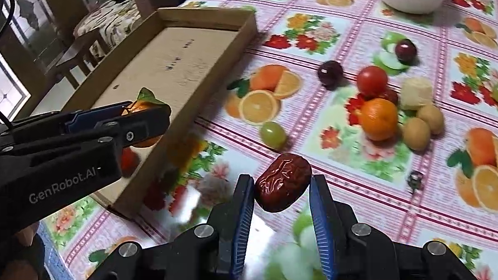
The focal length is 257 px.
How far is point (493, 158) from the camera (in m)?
0.18
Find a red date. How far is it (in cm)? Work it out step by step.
Position in the image: (282, 182)
Opposite edges: (261, 207), (304, 159)
Size in the image = √((304 − 261)² + (207 − 159)²) = 64 px
Physical size ≈ 3.1 cm
Distance from the camera = focal length × physical size ÷ size in the image = 257 × 3.1 ÷ 64 = 12.4 cm
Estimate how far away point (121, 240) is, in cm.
18.2
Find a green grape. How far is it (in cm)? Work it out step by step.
Position in the image: (273, 133)
Opposite edges: (262, 125), (283, 145)
Size in the image = √((283 − 262)² + (145 − 125)²) = 29 px
Physical size ≈ 2.6 cm
Distance from the camera = focal length × physical size ÷ size in the image = 257 × 2.6 ÷ 29 = 23.0 cm
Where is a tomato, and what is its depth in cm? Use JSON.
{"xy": [372, 80], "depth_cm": 23.3}
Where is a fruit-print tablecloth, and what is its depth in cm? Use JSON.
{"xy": [481, 245], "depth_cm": 13.6}
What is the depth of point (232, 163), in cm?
22.6
